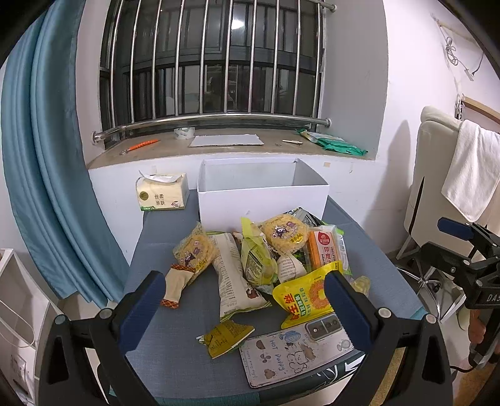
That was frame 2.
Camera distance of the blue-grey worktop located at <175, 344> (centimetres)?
21.6
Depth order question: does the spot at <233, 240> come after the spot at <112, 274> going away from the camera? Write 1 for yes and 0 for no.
0
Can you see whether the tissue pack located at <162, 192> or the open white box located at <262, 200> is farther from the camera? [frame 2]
tissue pack
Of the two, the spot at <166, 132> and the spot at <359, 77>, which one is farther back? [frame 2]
spot at <166, 132>
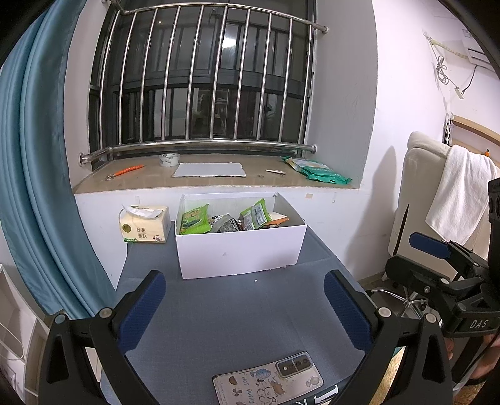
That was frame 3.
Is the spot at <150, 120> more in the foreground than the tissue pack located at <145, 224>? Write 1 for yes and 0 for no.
0
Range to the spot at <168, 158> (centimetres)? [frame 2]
54.6
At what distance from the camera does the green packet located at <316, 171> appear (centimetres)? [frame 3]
78.5
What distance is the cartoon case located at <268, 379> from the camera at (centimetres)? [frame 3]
21.1
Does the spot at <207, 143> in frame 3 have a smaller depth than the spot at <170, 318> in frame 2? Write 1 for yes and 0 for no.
0
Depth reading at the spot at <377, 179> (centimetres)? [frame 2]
75.2
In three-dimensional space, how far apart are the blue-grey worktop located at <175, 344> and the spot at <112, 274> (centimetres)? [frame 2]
58.9
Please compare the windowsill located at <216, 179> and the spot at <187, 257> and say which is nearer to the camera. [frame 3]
spot at <187, 257>
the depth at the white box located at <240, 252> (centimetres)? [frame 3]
39.9
